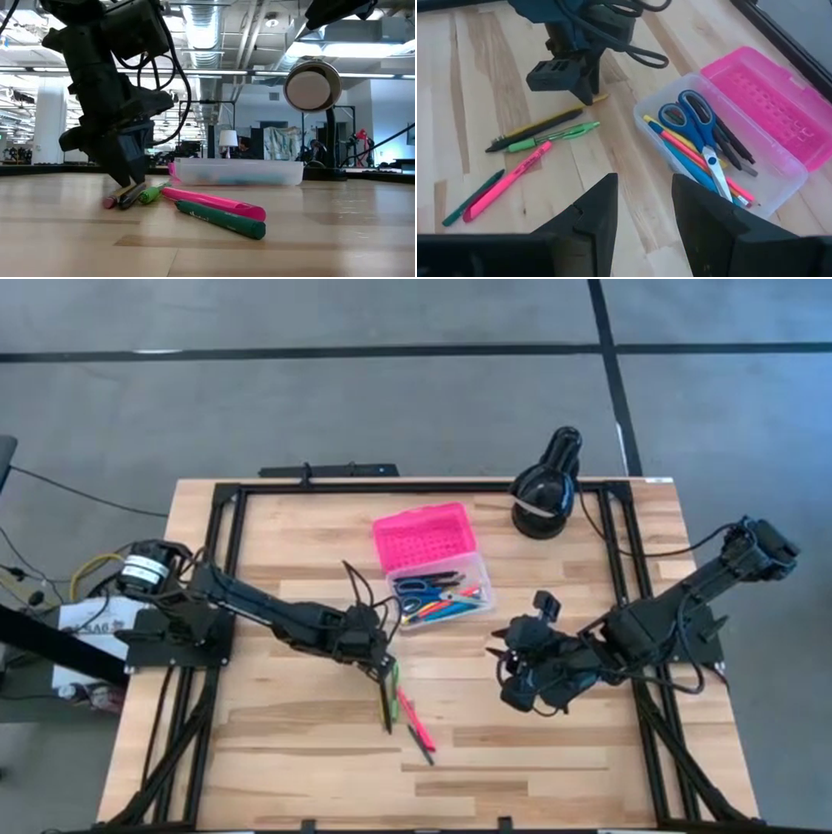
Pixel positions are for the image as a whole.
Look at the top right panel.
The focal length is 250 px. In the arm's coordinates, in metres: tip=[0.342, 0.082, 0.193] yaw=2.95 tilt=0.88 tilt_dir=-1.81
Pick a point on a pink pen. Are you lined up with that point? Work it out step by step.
Pink pen: pixel (511, 181)
Where the gripper would land, going straight down: (618, 245)
Gap right in the image ~ -0.140 m
Gap up in the image ~ 0.074 m
Image right, in the arm's axes = (cos(yaw), sin(yaw)) = (cos(2.95), sin(2.95)) = (-0.982, 0.190)
Image up, in the arm's axes = (-sin(yaw), cos(yaw)) = (-0.190, -0.982)
Move = gap right * image right + gap up * image up = -0.140 * (-0.982, 0.190) + 0.074 * (-0.190, -0.982) = (0.123, -0.099) m
Goal = tip + move = (0.342, 0.082) + (0.123, -0.099) = (0.465, -0.017) m
Distance to move = sqrt(0.123**2 + (-0.099)**2) = 0.158 m
Lined up (within 0.02 m)? 0.158 >= 0.02, so no
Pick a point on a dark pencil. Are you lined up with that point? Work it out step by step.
Dark pencil: pixel (546, 128)
Where the gripper would land, going straight down: (618, 245)
Gap right in the image ~ -0.108 m
Gap up in the image ~ 0.157 m
Image right, in the arm's axes = (cos(yaw), sin(yaw)) = (cos(2.95), sin(2.95)) = (-0.982, 0.190)
Image up, in the arm's axes = (-sin(yaw), cos(yaw)) = (-0.190, -0.982)
Move = gap right * image right + gap up * image up = -0.108 * (-0.982, 0.190) + 0.157 * (-0.190, -0.982) = (0.076, -0.175) m
Goal = tip + move = (0.342, 0.082) + (0.076, -0.175) = (0.418, -0.093) m
Distance to move = sqrt(0.076**2 + (-0.175)**2) = 0.191 m
Lined up (within 0.02 m)? 0.191 >= 0.02, so no
